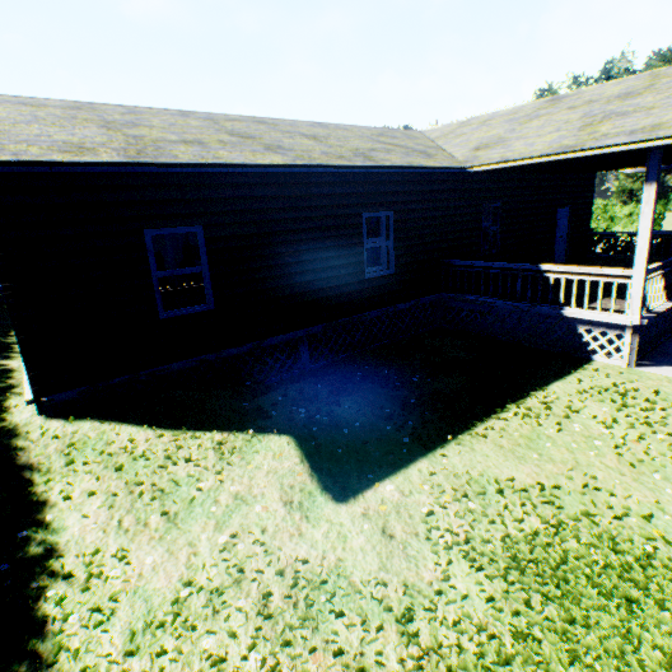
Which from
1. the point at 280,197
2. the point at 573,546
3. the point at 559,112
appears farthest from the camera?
the point at 559,112

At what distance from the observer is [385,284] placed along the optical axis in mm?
10727

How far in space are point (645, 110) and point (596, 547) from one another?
349 inches

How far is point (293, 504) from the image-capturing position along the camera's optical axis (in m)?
5.16

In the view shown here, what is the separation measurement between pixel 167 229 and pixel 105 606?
5.56 metres

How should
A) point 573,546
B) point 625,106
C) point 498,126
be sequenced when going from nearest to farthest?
point 573,546, point 625,106, point 498,126

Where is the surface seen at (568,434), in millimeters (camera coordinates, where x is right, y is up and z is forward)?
(3642, -1536, 6469)

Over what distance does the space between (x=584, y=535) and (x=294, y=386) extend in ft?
16.2

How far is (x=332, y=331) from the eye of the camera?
10.1 metres

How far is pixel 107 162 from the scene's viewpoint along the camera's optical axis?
5.32 m

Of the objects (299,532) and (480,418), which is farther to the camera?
(480,418)

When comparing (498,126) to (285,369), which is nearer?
(285,369)

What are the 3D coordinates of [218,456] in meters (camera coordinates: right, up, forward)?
(-1.72, -1.75, 6.01)

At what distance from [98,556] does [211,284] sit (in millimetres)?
4821

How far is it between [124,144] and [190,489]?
5378 millimetres

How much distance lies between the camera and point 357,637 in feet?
11.9

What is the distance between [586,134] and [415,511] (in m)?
8.48

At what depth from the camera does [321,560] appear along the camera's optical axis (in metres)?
4.41

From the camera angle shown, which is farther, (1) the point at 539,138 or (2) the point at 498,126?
(2) the point at 498,126

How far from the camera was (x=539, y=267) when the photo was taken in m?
9.72

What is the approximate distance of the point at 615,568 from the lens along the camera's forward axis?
410 cm

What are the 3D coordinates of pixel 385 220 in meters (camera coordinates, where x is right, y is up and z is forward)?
(1.60, 3.79, 13.24)

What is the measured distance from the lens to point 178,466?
5.78 m
